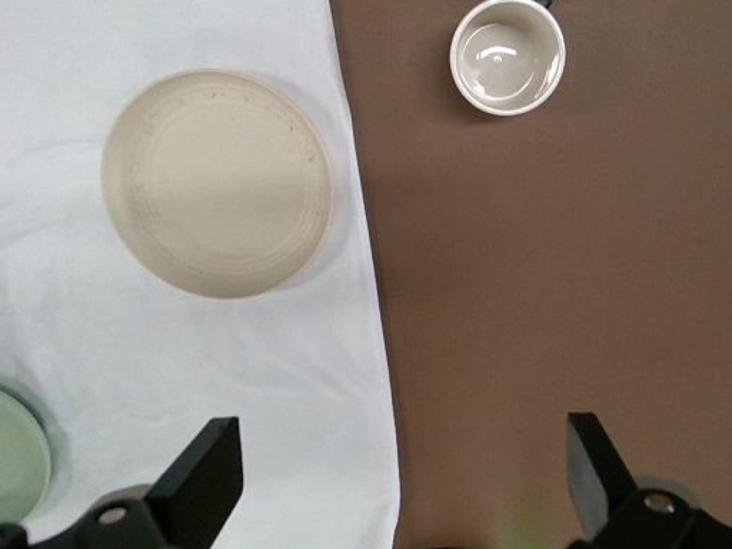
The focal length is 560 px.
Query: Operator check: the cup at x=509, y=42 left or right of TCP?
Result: right
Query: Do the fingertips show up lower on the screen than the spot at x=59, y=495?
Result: no
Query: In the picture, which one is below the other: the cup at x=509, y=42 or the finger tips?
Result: the finger tips
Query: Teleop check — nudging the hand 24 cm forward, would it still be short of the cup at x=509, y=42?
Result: yes
